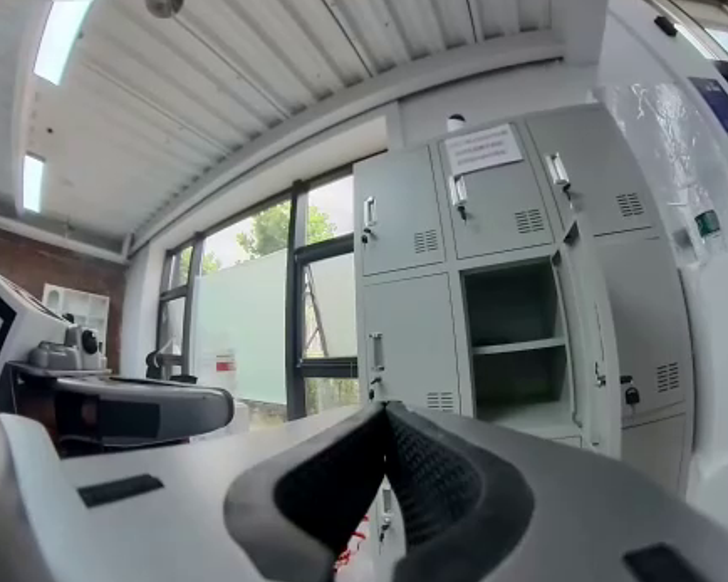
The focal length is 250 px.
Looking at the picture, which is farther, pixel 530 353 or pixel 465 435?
pixel 530 353

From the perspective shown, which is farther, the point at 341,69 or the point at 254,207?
the point at 254,207

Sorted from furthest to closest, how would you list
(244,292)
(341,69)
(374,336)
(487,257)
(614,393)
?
(244,292) → (341,69) → (374,336) → (487,257) → (614,393)

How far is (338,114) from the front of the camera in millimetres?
1481

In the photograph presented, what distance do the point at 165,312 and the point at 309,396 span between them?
8.296 feet

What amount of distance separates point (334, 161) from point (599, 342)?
1.933 m

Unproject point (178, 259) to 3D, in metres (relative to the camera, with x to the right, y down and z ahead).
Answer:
(-2.446, -0.385, 2.975)

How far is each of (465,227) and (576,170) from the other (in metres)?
0.363

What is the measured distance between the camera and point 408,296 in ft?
2.271

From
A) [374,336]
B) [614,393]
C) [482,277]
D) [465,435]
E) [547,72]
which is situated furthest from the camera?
[547,72]

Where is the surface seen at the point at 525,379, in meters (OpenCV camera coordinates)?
(0.589, 0.339, 0.804)

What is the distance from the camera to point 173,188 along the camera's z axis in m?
2.309

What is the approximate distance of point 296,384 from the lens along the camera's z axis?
167.0 centimetres

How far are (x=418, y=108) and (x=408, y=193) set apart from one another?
101.3cm

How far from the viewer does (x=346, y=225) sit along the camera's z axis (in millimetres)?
1760

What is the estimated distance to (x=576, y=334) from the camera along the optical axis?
1.532 feet

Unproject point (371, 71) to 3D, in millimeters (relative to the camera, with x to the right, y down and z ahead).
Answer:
(16, -1425, 1316)

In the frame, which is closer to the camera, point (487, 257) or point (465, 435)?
point (465, 435)

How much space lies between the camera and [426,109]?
4.207ft

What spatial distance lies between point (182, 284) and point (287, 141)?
224.0 centimetres

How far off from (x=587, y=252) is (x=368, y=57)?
170.3 cm

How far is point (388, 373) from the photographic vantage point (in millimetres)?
683

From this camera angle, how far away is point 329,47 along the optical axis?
3.778ft
